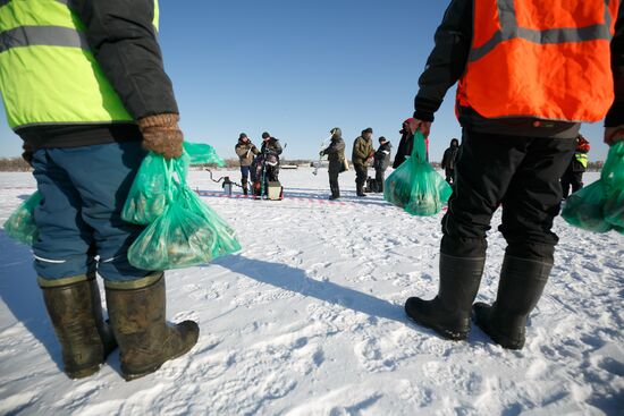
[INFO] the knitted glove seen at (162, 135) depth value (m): 1.2
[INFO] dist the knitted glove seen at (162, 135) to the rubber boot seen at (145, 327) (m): 0.8
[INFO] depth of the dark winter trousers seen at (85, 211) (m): 1.3
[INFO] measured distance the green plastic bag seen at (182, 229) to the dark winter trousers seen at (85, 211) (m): 0.4
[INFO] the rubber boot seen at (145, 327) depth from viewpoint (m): 1.4
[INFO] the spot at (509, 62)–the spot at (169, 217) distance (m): 1.4
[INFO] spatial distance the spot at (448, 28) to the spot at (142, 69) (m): 1.2
